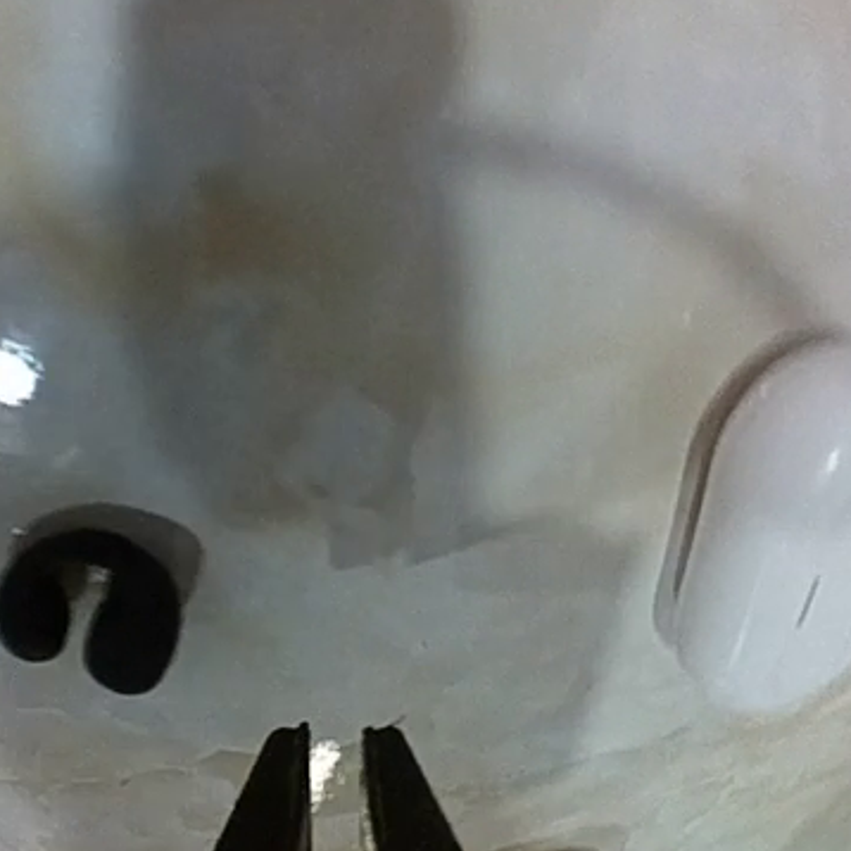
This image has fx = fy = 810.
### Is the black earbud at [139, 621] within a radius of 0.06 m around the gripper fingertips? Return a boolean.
True

